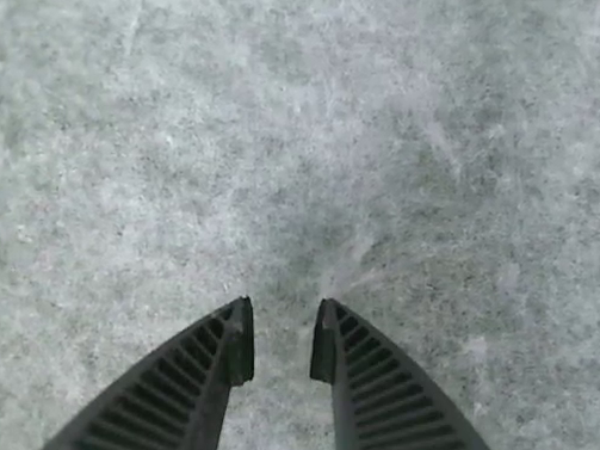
**Question:** From the camera's point of view, is pixel (413, 436) or pixel (234, 129) farther away?
**Answer:** Pixel (234, 129).

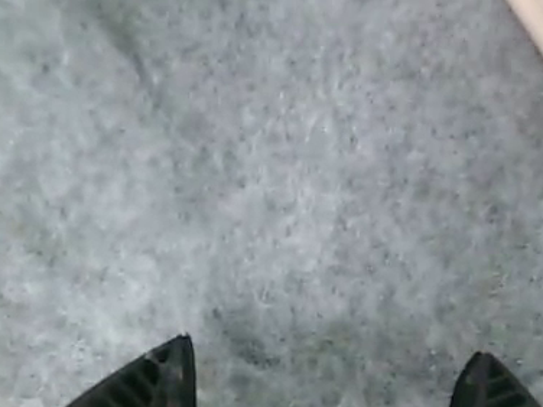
**Question:** From the camera's point of view, is pixel (80, 107) or pixel (517, 67) farther away?
**Answer:** Pixel (517, 67).

